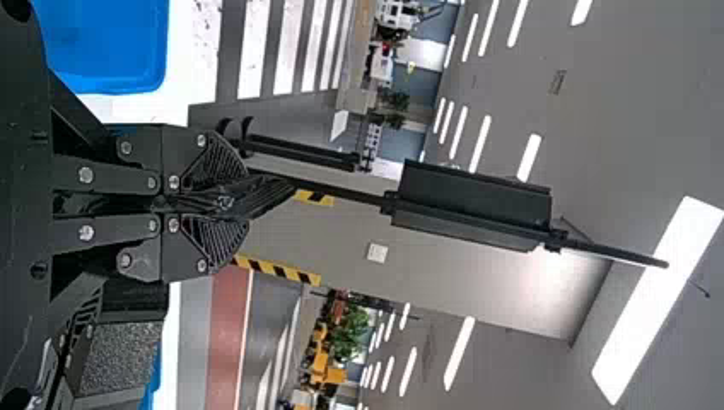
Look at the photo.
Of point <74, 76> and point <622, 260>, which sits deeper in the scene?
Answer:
Point <622, 260>
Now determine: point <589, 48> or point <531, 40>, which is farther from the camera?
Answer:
Point <531, 40>
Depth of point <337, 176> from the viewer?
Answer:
About 2.57 m
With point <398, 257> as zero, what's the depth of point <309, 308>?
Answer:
About 4.24 m
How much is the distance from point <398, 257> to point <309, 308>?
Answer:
About 4.67 m
